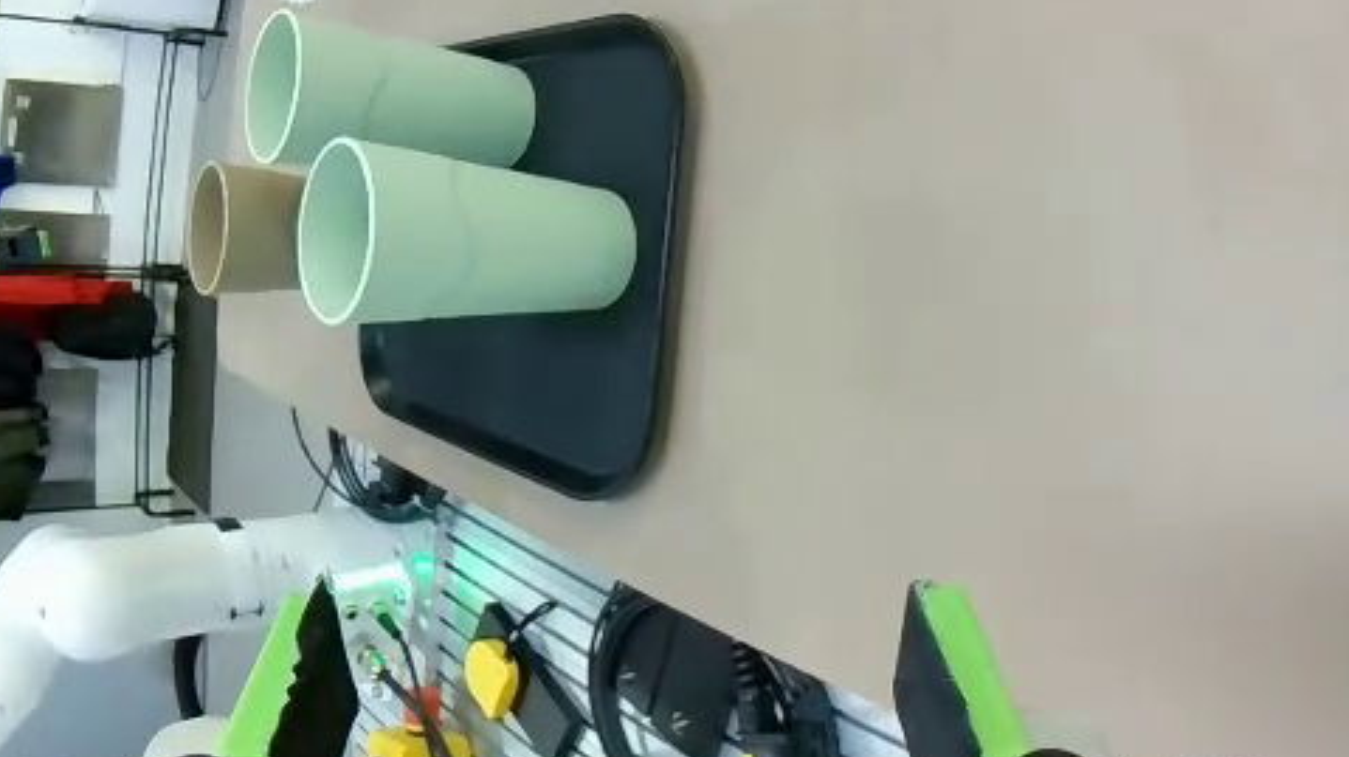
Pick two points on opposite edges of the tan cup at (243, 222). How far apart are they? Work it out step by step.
Physical span ≈ 7.8 cm
Opposite edges: (240, 290), (247, 167)
Span in the image = √((247 − 240)² + (290 − 167)²) = 123 px
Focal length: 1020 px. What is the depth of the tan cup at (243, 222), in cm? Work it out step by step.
Distance from the camera = focal length × physical span ÷ span in the image = 1020 × 7.8 ÷ 123 = 64.7 cm
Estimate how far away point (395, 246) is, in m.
0.44
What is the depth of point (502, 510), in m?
0.64
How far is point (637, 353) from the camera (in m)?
0.53
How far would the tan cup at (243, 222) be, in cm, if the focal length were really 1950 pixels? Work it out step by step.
Distance from the camera = focal length × physical span ÷ span in the image = 1950 × 7.8 ÷ 123 = 123.7 cm
